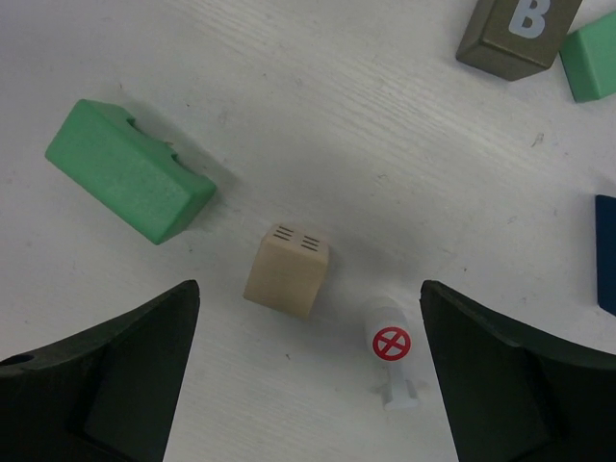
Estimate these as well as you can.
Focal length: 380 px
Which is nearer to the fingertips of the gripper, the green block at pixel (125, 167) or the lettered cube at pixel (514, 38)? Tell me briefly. the green block
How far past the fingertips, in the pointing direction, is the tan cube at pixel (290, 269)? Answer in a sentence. I'd say 0.8 cm.
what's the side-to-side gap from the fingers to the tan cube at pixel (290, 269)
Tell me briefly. Maybe 0.9 cm to the left.
